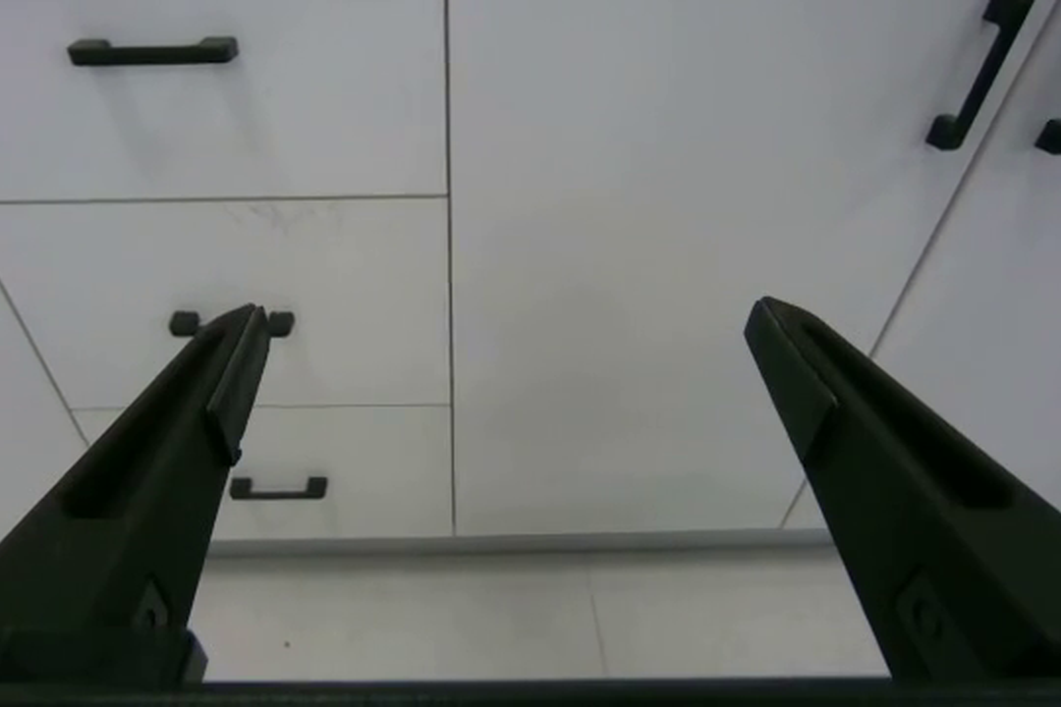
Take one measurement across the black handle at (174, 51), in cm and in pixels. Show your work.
Real span ~ 10.5 cm
Opposite edges: (69, 53), (236, 50)
Span in pixels = sqrt((236 - 69)**2 + (53 - 50)**2) = 167 px
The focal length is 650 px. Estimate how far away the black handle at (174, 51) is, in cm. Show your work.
Depth = focal length * real span / span in pixels = 650 * 10.5 / 167 = 40.9 cm
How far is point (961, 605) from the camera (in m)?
0.076
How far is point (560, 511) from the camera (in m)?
0.732
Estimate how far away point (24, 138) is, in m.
0.464
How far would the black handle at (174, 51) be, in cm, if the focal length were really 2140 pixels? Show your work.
Depth = focal length * real span / span in pixels = 2140 * 10.5 / 167 = 134.6 cm
